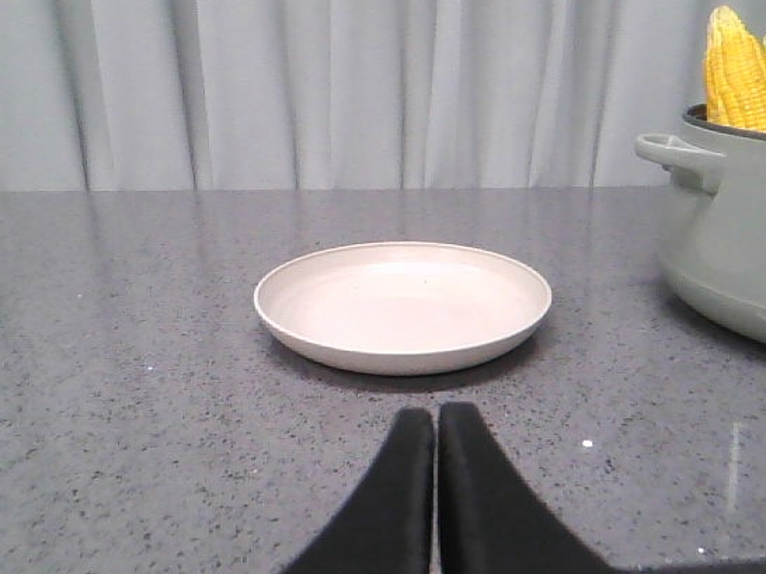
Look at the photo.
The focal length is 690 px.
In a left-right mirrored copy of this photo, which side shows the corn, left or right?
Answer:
Left.
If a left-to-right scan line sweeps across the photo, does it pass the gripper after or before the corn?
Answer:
Before.
